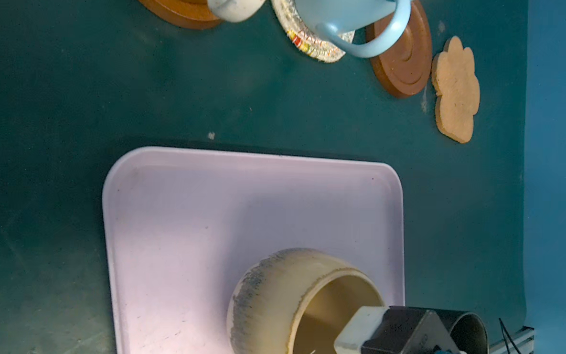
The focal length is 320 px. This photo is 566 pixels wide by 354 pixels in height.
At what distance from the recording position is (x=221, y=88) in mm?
261

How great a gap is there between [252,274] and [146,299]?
0.074 meters

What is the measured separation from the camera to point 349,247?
32.9 cm

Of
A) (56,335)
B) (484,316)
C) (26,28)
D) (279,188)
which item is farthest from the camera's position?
(484,316)

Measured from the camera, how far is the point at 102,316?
18.6 cm

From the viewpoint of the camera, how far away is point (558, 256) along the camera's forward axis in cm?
59.3

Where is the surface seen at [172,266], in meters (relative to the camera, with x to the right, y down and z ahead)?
(-0.079, 0.059, 0.216)

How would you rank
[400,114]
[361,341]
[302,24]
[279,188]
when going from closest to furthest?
[361,341], [279,188], [302,24], [400,114]

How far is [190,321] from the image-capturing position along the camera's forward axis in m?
0.218

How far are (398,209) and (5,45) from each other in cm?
35.1

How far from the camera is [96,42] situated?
21.1 cm

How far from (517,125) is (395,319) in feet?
1.992

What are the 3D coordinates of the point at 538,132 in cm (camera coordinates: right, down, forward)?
(45.3, -6.6, 63.4)

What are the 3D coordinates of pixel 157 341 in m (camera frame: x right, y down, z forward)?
(-0.087, 0.106, 0.201)

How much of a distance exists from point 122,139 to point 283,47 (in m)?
0.160

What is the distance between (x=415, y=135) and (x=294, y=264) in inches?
11.19

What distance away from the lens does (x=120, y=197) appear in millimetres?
202

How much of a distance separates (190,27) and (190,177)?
100 millimetres

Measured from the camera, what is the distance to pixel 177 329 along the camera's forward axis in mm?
211

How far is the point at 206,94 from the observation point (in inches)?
9.97

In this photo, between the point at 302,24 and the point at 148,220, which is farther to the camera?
the point at 302,24

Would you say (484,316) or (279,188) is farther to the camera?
(484,316)

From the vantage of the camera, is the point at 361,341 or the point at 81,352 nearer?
the point at 361,341
